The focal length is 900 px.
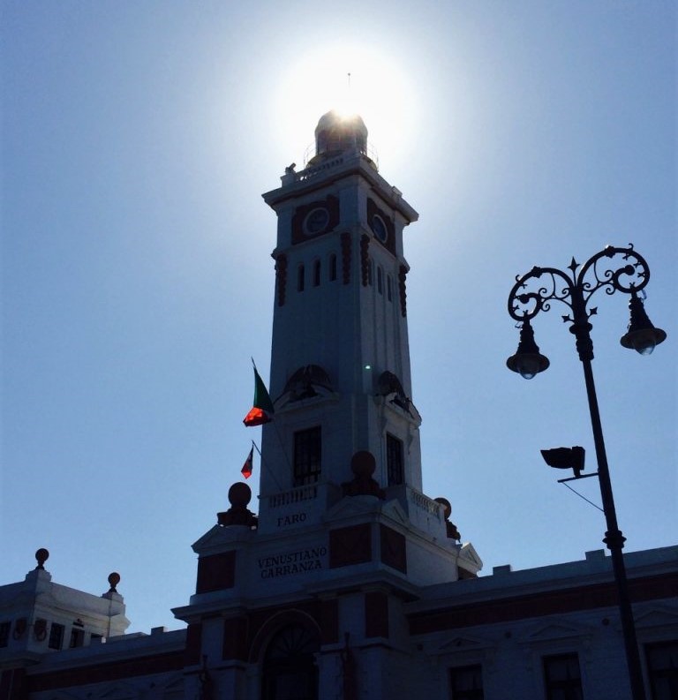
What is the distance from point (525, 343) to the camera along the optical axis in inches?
677

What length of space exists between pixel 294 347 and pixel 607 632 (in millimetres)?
18076

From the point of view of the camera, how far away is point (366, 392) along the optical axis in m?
37.6

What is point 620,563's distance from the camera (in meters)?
14.9

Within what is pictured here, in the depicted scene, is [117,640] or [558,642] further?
[117,640]

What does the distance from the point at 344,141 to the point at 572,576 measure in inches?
993

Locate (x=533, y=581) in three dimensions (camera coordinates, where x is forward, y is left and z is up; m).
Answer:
(30.86, -6.64, -7.89)

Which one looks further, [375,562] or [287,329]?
[287,329]

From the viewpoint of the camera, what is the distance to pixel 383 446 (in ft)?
123

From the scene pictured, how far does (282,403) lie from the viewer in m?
38.5

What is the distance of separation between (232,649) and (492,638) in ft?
31.4

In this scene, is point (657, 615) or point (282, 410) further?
point (282, 410)

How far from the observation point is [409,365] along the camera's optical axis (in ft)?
136

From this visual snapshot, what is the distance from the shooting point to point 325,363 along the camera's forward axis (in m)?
39.0

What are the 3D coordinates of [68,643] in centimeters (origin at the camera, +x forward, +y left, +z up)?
(4441, 1328, -1443)

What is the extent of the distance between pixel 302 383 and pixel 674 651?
1764cm

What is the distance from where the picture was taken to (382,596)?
104 ft

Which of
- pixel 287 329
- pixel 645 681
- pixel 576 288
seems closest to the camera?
pixel 576 288

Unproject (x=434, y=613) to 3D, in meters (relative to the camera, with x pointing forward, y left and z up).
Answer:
(32.47, -3.44, -9.48)

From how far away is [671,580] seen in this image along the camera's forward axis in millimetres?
28672

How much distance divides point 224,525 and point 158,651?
6.95 meters

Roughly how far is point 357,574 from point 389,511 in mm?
2746

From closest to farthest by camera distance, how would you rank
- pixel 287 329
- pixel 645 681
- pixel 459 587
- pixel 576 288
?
1. pixel 576 288
2. pixel 645 681
3. pixel 459 587
4. pixel 287 329
